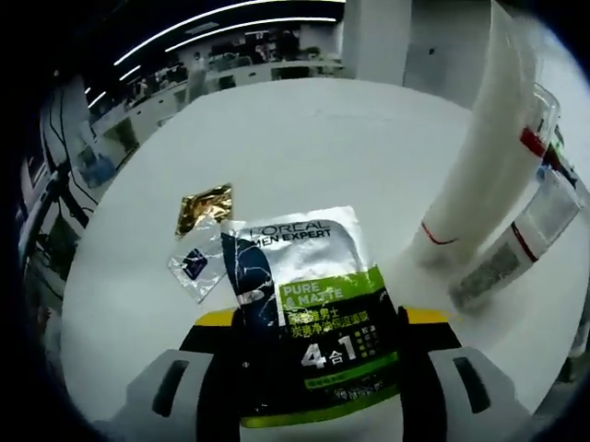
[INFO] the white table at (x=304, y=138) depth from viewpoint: 0.272 metres
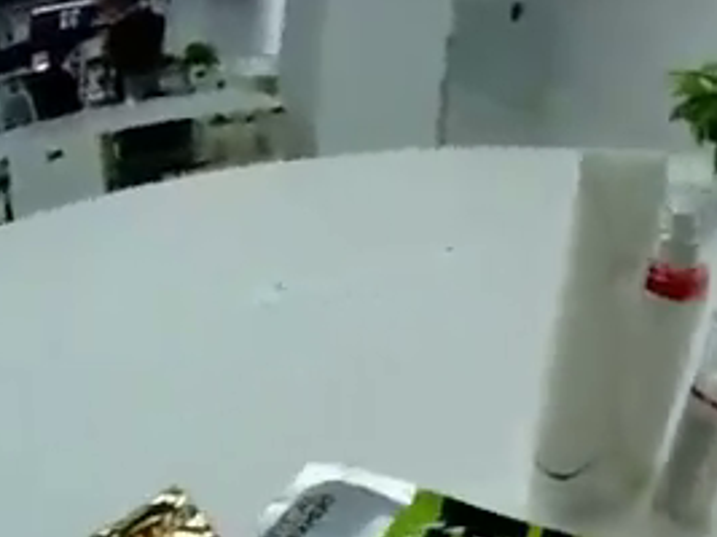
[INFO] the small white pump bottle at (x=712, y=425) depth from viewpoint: 0.214 metres
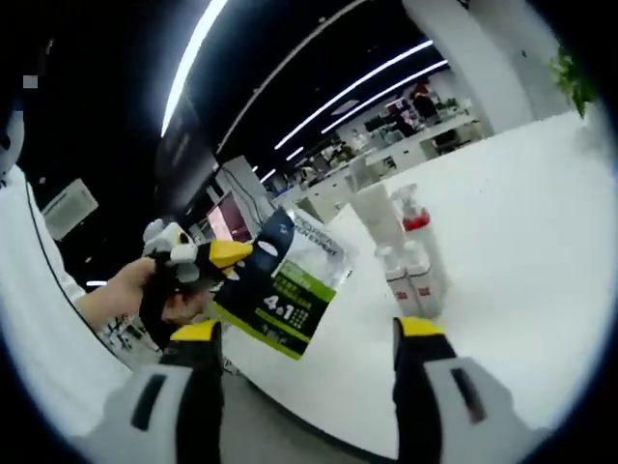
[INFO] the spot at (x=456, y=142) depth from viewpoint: 2.236 metres
